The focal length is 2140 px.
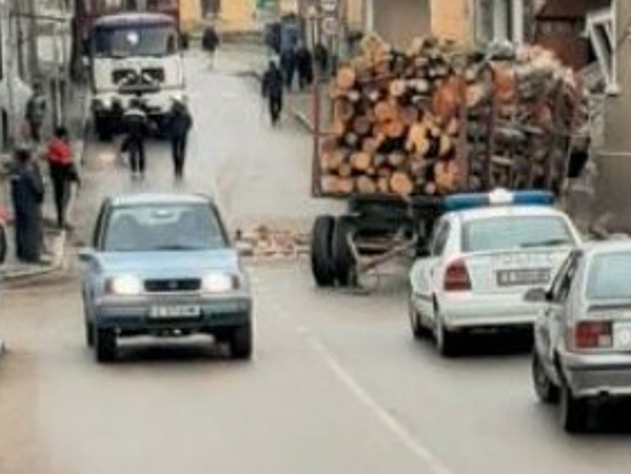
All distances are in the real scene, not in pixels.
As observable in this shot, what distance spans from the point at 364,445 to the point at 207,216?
8415 mm

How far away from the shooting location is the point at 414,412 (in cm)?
1937

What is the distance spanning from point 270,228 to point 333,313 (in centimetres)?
1265

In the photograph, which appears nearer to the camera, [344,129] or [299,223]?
[344,129]

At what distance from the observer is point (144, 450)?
17330 mm

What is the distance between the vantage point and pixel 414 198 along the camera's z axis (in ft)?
99.9

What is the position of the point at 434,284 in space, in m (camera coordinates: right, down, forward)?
(1.32, 0.52, 23.77)

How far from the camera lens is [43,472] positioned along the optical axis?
53.5ft

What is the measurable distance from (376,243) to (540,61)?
3.66 m

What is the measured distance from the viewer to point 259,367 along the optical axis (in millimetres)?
23165

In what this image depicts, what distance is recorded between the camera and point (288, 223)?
42722 millimetres

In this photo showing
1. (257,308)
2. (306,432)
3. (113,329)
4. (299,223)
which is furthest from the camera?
(299,223)

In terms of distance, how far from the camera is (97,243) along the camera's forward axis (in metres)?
25.0

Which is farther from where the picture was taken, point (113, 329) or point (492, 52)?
point (492, 52)

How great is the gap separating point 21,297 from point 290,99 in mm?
38709

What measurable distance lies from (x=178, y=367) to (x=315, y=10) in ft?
173

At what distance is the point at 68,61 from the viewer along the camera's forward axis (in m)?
70.9

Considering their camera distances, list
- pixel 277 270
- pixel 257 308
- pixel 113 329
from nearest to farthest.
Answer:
pixel 113 329 < pixel 257 308 < pixel 277 270

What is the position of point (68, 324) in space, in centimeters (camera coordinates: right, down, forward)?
(-326, 116, 2873)

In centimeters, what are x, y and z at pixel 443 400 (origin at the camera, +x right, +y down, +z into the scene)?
(120, 154, 2008)

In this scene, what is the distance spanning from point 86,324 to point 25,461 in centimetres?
923

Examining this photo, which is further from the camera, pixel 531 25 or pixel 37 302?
pixel 531 25

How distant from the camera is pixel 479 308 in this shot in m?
23.1
